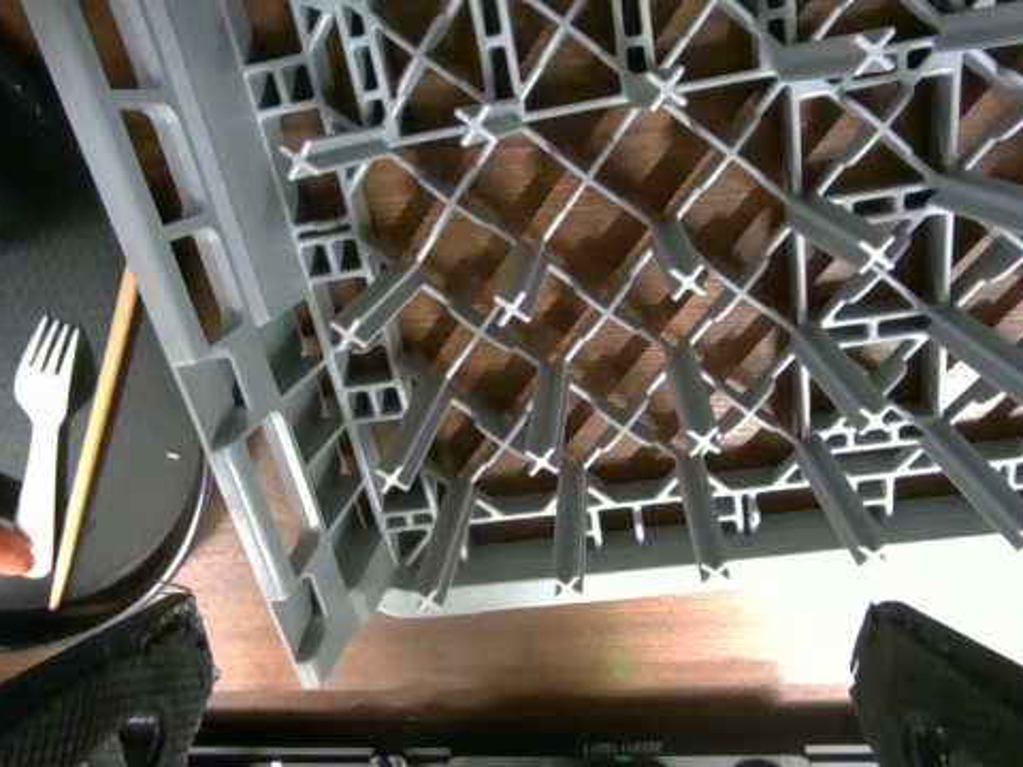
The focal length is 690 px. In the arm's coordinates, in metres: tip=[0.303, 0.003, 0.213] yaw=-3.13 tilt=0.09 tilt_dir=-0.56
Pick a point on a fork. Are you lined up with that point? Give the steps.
Fork: at (50, 354)
Where the gripper would land: (572, 282)
Offset right in the image ≈ -0.248 m
Offset up in the image ≈ -0.042 m
Image right, in the arm's axes = (cos(yaw), sin(yaw)) = (cos(-3.13), sin(-3.13)) = (-1.000, -0.012)
Image up, in the arm's axes = (-sin(yaw), cos(yaw)) = (0.012, -1.000)
Move = offset right · image right + offset up · image up = -0.248 · (-1.000, -0.012) + (-0.042) · (0.012, -1.000) = (0.247, 0.045) m
New position = tip + move = (0.303, 0.003) + (0.247, 0.045) = (0.550, 0.048) m
Distance to move = √(0.247² + 0.045²) = 0.251 m
Lined up (within 0.02 m)? 0.251 ≥ 0.02, so no
